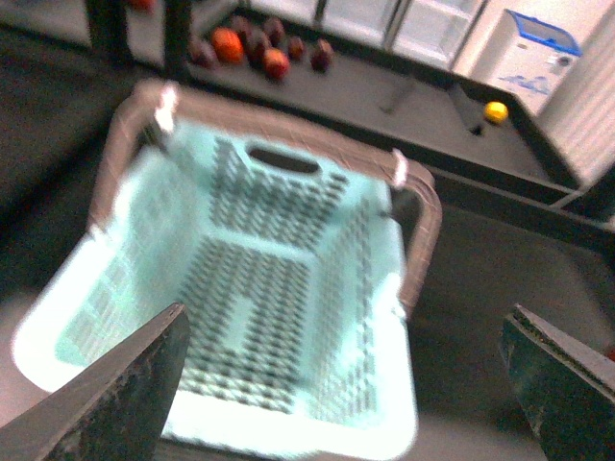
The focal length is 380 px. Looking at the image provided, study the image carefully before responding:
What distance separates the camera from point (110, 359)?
2.87 inches

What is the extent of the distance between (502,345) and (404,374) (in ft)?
0.754

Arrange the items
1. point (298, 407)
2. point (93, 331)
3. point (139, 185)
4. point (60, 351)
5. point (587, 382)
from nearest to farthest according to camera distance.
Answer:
point (587, 382) < point (60, 351) < point (93, 331) < point (139, 185) < point (298, 407)

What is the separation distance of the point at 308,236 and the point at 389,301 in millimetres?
267

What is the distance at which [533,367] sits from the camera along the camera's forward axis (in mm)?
86

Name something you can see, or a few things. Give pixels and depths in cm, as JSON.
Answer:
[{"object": "basket", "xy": [317, 241], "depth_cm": 61.1}]

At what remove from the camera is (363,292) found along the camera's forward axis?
422 mm

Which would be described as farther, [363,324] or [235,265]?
[235,265]

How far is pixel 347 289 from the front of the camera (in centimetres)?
47.7

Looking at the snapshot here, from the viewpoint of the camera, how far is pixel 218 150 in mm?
517

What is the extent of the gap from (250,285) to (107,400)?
1.656 ft

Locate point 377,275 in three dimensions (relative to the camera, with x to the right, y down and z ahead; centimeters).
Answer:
(7.4, 4.2, 40.7)

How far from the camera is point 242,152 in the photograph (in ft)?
1.708

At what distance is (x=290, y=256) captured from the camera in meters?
0.630

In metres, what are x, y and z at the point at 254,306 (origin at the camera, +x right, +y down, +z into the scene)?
(-0.076, 0.102, 0.547)

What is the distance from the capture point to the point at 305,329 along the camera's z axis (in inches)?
21.23

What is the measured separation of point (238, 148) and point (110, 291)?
0.860 ft

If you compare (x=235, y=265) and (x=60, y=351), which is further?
(x=235, y=265)
